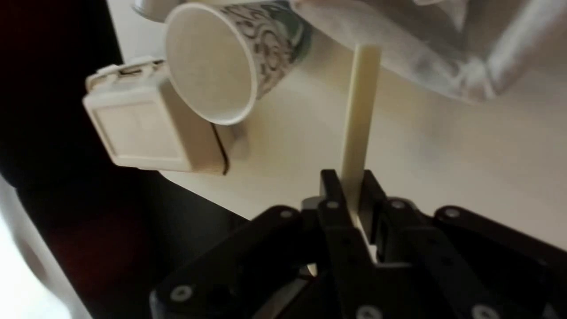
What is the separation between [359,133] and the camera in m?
0.15

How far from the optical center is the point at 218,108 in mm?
277

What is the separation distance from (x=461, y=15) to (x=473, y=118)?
0.376 feet

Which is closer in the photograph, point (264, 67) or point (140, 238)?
point (264, 67)

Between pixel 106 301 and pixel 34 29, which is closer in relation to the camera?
pixel 34 29

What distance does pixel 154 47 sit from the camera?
441 mm

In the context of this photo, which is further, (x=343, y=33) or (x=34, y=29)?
(x=34, y=29)

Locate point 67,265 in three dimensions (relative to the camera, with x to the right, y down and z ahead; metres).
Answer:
(-0.760, 0.365, 1.133)

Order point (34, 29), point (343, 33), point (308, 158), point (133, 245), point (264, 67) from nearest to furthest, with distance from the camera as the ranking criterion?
point (343, 33) < point (264, 67) < point (308, 158) < point (34, 29) < point (133, 245)

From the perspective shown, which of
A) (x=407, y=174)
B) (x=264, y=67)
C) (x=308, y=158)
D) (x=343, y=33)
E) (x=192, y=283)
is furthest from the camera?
(x=308, y=158)

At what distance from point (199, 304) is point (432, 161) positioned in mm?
279

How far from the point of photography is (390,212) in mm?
122

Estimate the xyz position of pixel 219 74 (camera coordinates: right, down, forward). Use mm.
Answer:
(-59, -77, 290)

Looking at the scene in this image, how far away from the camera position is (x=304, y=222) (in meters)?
0.12

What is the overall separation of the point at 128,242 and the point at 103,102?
3.197 feet

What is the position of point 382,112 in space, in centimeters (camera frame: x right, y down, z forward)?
(9.2, -4.6, 30.9)

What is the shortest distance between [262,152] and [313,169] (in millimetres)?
76

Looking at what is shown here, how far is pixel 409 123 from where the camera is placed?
0.983ft

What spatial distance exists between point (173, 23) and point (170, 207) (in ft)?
3.58

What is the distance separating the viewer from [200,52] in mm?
270

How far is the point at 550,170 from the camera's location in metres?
0.26

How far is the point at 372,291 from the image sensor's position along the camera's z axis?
0.245 feet

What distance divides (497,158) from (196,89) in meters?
0.26
